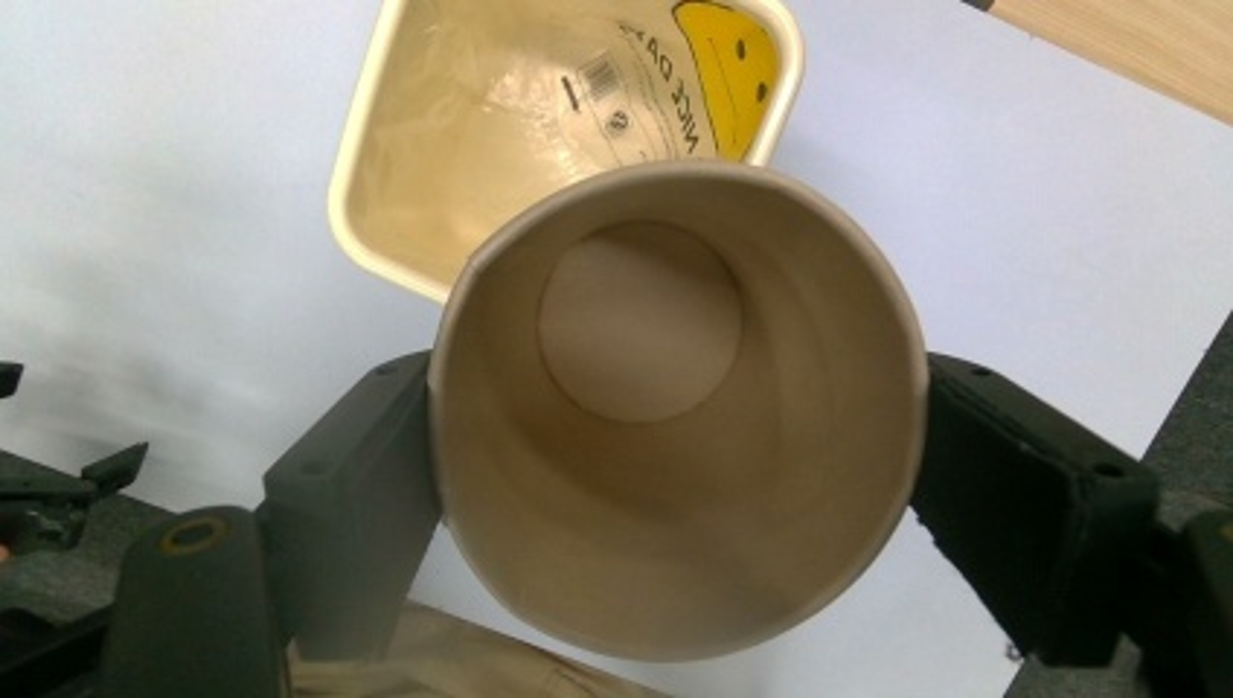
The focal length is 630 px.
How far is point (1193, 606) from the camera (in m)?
0.06
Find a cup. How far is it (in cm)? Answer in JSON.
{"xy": [676, 405], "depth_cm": 17.6}
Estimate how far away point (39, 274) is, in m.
0.40
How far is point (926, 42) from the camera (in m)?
0.38
